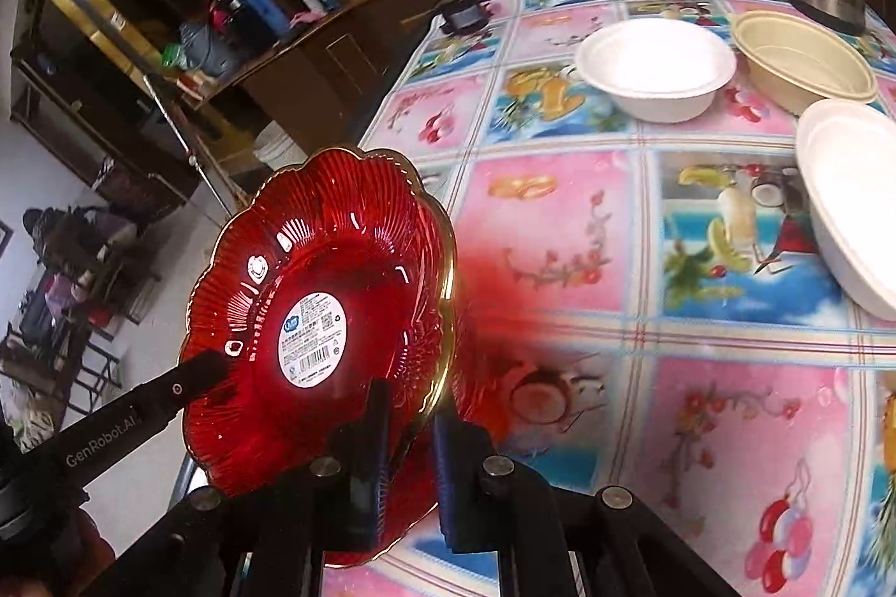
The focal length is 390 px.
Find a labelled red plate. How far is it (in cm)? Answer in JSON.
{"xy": [326, 288], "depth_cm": 17.3}
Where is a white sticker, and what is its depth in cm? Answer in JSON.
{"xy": [312, 340], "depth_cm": 16.7}
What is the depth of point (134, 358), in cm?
226.1
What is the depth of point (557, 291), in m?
0.21
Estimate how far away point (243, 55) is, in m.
1.40
